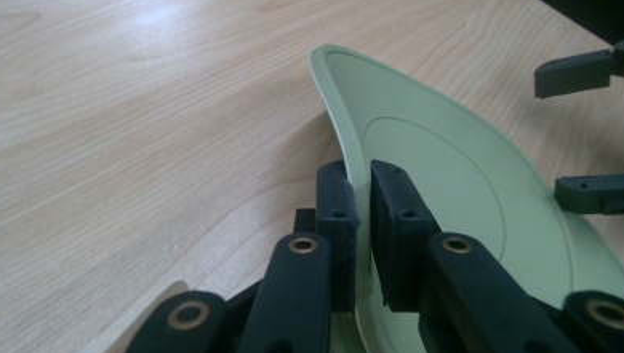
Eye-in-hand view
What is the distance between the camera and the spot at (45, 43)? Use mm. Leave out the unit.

170

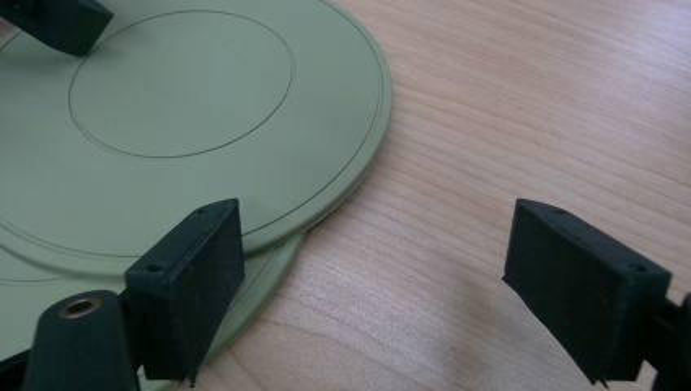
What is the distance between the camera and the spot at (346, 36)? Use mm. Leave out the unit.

147

